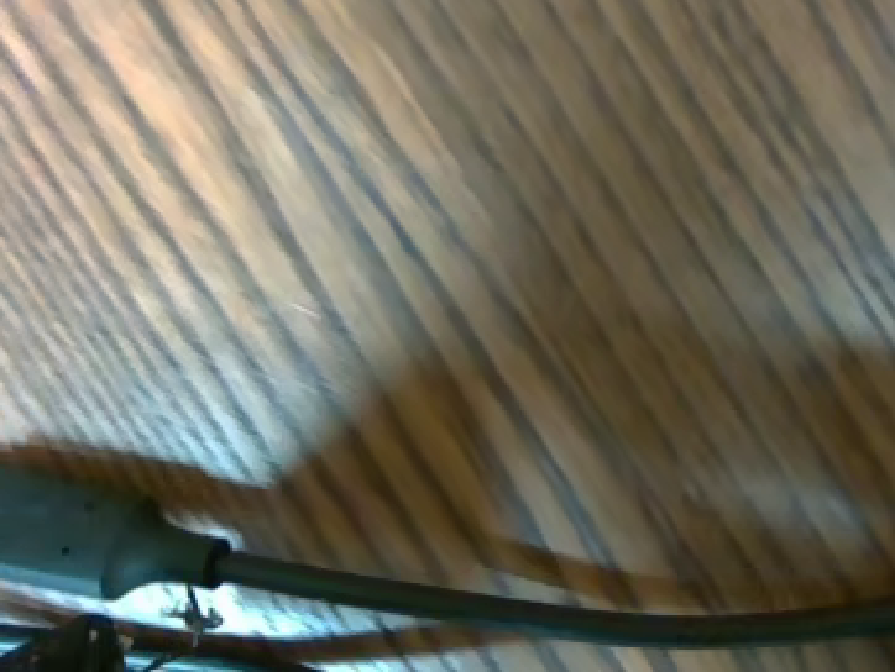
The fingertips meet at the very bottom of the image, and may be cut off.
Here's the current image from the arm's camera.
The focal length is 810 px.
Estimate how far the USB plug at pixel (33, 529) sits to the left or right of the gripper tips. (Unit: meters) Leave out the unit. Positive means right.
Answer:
-0.066
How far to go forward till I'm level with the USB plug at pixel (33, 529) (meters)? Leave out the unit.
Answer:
0.018
